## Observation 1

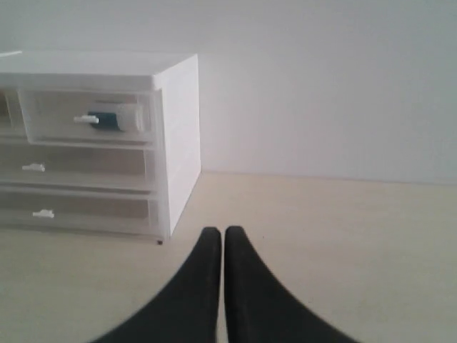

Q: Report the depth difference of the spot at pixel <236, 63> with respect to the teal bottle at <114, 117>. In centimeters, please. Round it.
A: Approx. 19 centimeters
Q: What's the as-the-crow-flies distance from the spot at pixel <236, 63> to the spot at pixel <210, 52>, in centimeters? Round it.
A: Approx. 5 centimeters
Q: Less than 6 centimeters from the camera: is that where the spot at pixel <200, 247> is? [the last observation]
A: No
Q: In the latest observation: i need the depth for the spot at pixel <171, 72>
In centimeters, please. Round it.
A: Approx. 47 centimeters
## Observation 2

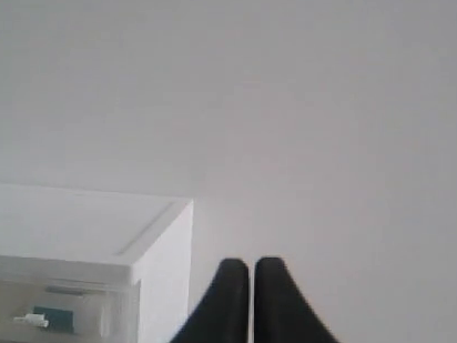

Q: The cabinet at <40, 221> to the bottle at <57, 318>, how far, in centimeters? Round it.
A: Approx. 13 centimeters
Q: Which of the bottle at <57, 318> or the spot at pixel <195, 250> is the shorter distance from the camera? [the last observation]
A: The bottle at <57, 318>
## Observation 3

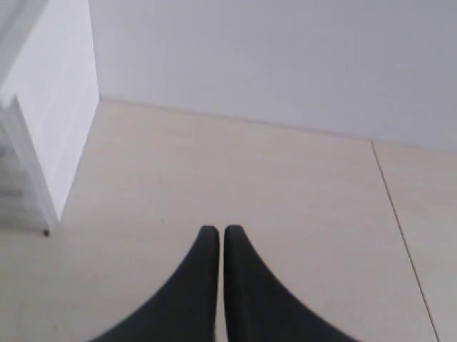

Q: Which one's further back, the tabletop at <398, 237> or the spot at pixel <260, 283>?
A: The tabletop at <398, 237>
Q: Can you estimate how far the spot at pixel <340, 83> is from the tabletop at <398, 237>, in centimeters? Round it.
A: Approx. 26 centimeters
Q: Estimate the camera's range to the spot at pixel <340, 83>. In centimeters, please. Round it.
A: Approx. 57 centimeters
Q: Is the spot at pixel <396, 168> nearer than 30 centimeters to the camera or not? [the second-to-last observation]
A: No
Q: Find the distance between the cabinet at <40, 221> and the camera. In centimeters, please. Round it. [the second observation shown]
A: Approx. 59 centimeters
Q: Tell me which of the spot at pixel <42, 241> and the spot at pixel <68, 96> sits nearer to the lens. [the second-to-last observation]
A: The spot at pixel <42, 241>
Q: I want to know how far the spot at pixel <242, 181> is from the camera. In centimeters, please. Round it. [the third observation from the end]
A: Approx. 68 centimeters
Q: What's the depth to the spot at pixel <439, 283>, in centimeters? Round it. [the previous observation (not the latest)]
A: Approx. 68 centimeters
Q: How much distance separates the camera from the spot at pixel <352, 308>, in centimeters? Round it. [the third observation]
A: Approx. 47 centimeters
